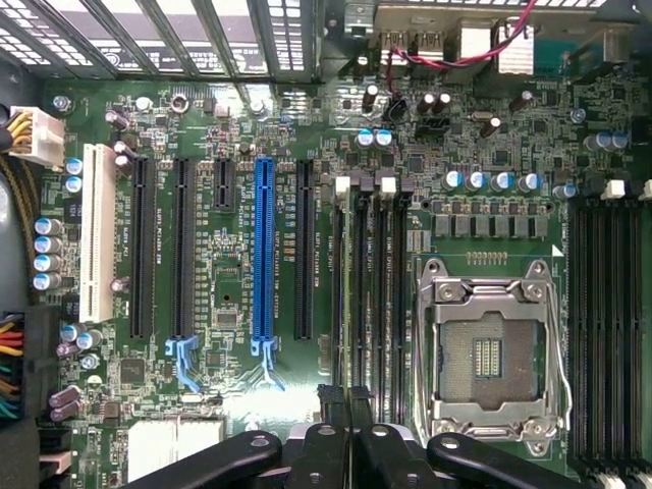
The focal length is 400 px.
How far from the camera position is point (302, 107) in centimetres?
21.0

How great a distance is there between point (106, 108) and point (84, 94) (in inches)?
0.54

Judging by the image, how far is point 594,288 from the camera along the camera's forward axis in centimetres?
21.0

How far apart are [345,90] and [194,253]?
11.6 centimetres

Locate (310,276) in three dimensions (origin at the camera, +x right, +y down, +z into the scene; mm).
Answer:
(-8, 14, 206)

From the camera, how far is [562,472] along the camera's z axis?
209mm

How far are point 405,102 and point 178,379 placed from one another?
178 millimetres

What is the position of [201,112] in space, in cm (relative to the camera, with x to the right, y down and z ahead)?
(-6.4, -7.1, 20.8)

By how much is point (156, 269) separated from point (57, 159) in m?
0.073

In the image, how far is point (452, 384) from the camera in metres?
0.205

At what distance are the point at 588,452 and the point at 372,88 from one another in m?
0.219

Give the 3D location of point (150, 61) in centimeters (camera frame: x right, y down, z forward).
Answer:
(-8.4, -9.0, 19.1)

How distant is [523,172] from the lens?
0.696ft

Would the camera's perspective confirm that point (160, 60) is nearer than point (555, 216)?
Yes

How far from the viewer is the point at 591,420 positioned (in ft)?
0.682

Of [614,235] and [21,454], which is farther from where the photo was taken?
[614,235]

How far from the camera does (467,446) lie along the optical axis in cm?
9.5

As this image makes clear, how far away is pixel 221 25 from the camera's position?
0.161 meters

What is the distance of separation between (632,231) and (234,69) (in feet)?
0.732

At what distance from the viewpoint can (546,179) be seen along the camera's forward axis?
0.212m
